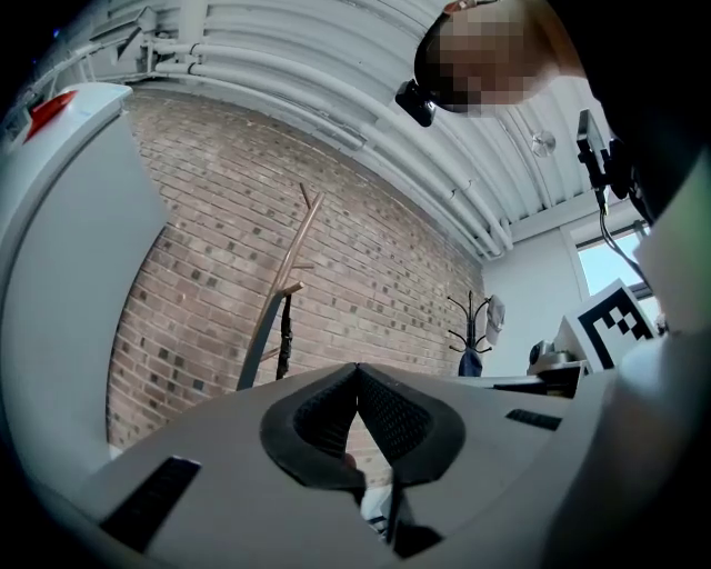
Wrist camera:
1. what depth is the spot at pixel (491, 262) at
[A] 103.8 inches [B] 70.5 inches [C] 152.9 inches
B
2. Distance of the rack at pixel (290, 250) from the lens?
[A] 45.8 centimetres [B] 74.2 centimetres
A
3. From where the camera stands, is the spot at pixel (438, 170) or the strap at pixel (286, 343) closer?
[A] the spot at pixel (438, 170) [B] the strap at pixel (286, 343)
B
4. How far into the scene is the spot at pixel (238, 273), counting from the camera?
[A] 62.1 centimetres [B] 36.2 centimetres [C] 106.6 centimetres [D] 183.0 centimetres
A
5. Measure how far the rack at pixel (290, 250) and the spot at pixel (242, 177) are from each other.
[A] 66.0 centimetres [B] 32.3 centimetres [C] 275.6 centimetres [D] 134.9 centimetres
A
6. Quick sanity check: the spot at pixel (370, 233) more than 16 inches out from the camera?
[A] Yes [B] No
A
